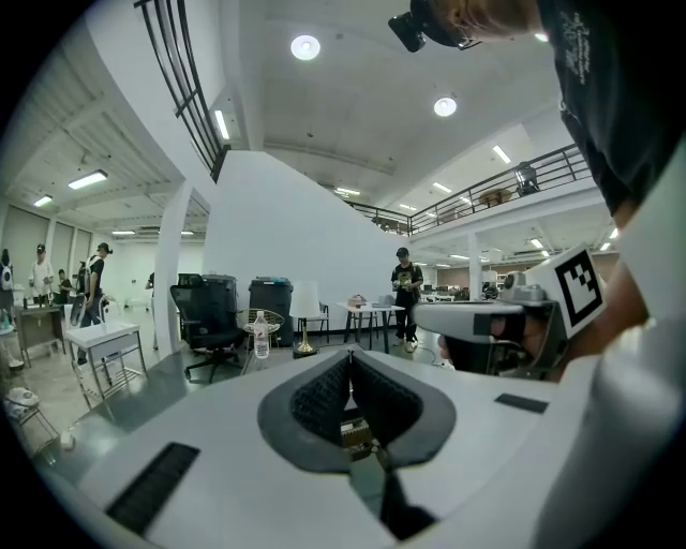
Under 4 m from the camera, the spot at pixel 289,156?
No.

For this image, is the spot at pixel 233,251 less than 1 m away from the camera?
No.

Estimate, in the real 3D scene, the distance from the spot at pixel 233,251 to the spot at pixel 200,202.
1.04 m.

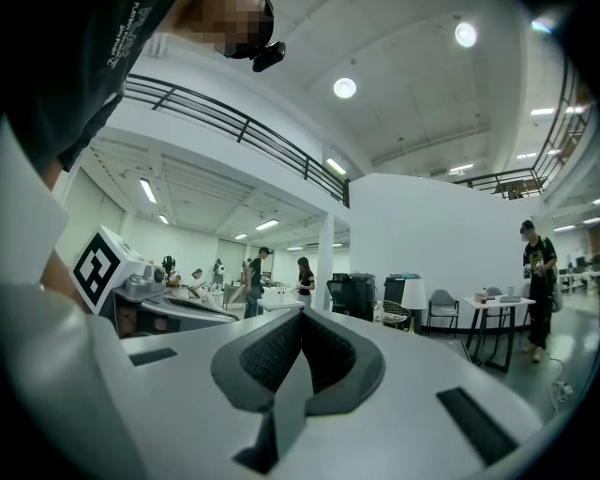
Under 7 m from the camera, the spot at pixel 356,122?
Yes.

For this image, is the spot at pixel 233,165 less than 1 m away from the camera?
No.

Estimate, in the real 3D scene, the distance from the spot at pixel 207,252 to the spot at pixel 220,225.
1.69 m.

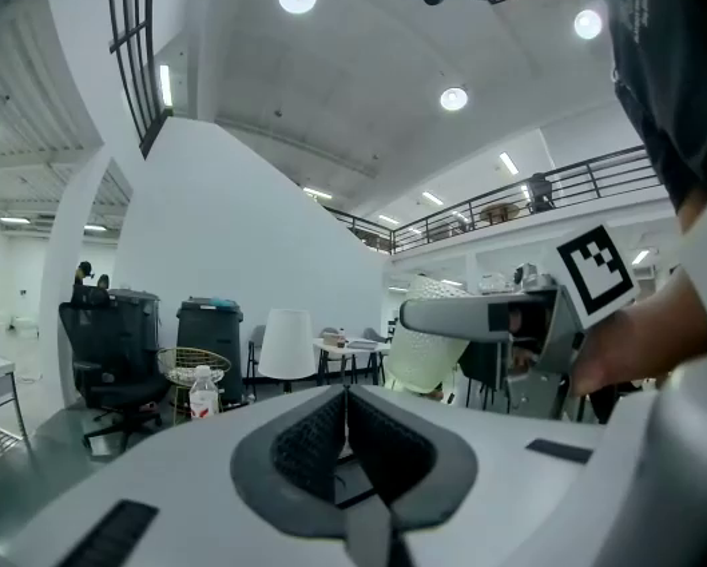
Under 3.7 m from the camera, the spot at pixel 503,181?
No.

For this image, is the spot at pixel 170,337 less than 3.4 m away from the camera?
Yes.

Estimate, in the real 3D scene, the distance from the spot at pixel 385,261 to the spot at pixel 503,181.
4.90 m.

